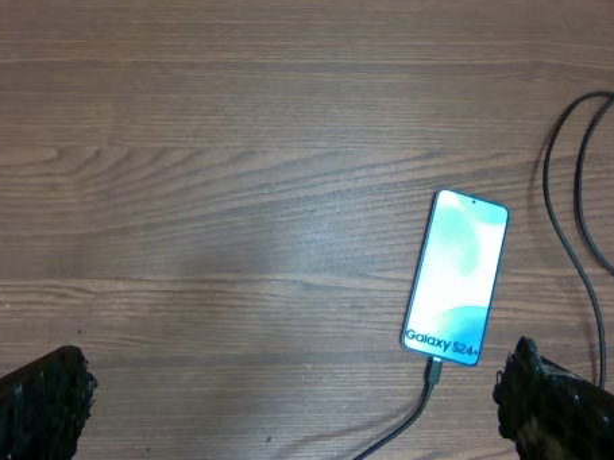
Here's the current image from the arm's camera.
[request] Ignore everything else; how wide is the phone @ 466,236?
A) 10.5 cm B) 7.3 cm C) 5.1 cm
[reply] B)
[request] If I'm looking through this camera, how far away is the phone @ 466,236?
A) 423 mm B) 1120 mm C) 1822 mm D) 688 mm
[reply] A)
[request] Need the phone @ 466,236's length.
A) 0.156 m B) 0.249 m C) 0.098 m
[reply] A)
